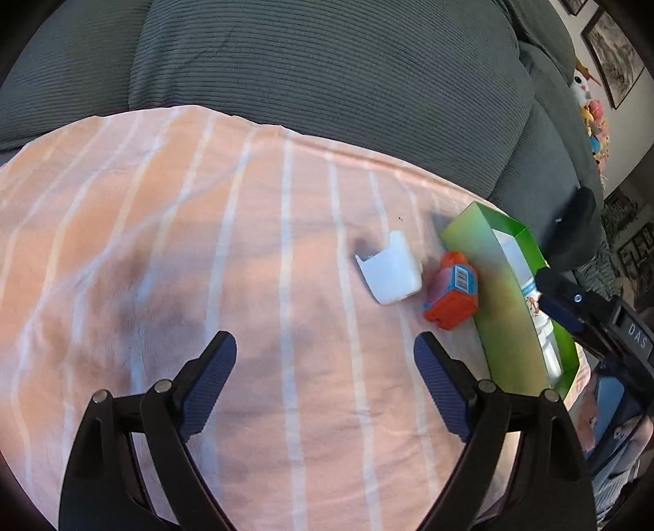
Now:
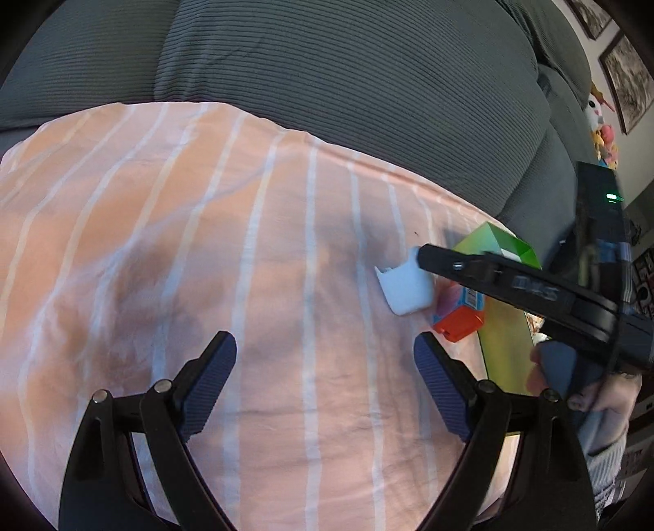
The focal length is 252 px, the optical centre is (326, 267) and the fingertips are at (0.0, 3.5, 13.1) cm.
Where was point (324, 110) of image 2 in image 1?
[300, 102]
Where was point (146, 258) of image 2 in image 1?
[122, 264]
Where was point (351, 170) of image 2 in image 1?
[329, 160]
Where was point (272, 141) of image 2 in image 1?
[245, 138]
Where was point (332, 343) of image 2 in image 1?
[313, 338]
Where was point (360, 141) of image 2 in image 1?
[338, 131]
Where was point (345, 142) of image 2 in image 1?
[322, 133]
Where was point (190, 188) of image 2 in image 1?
[163, 191]
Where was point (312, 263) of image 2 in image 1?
[288, 257]
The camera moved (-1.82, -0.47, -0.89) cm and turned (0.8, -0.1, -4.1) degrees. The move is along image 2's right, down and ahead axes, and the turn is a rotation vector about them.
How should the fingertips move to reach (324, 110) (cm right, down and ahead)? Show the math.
In image 1: (300, 102)
Lens distortion: too large to triangulate
Depth by eye ~ 26.1 cm
Right of the camera ~ -0.3 cm
Down from the camera ~ -19.0 cm
From the fingertips = (right, down, depth) - fingertips = (-0.3, -19.0, 26.1) - (0.0, 3.5, 13.1) = (-0.3, -22.5, 13.0) cm
Is that point where the fingertips would close? no
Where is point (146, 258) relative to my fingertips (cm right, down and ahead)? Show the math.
In image 1: (122, 264)
Lens distortion: too large to triangulate
Depth by eye ~ 14.7 cm
Right of the camera ~ -13.0 cm
Down from the camera ~ -0.6 cm
From the fingertips = (right, down, depth) - fingertips = (-13.0, -0.6, 14.7) - (0.0, 3.5, 13.1) = (-13.0, -4.1, 1.6) cm
Is that point where the fingertips would close? no
